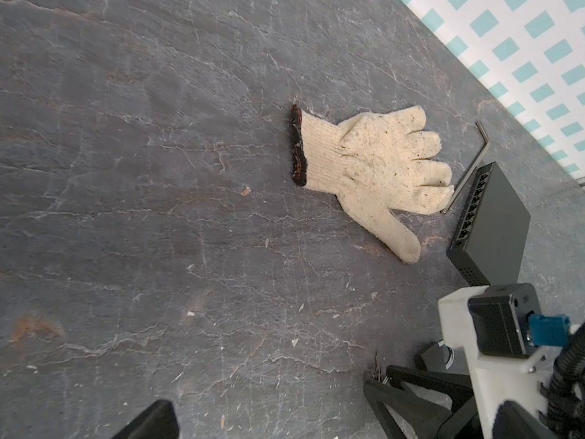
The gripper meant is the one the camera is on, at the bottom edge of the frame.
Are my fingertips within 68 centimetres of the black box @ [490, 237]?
Yes.
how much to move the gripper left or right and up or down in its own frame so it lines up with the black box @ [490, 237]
Right by 19.3 centimetres and down by 8.3 centimetres.
